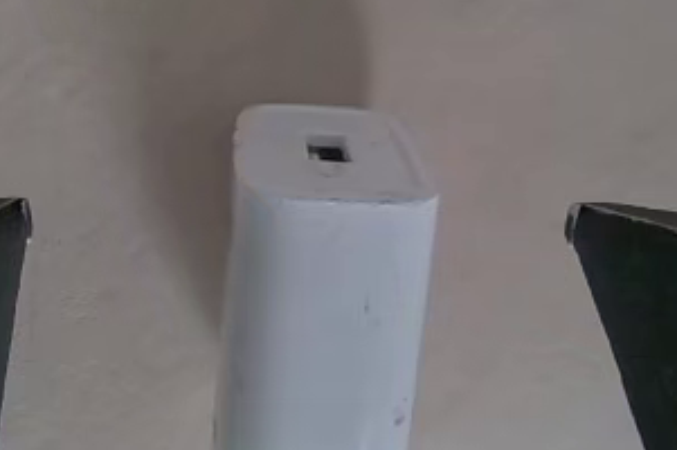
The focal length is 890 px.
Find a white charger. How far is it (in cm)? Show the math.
Location: (327, 322)
Opposite edges: (224, 335), (422, 349)
Span in pixels = √((422 − 224)² + (349 − 335)²) = 198 px
Real span ≈ 2.5 cm
Depth = focal length × real span ÷ span in pixels = 890 × 2.5 ÷ 198 = 11.2 cm
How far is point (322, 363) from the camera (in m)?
0.109
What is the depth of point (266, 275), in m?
0.107
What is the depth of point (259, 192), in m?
0.106
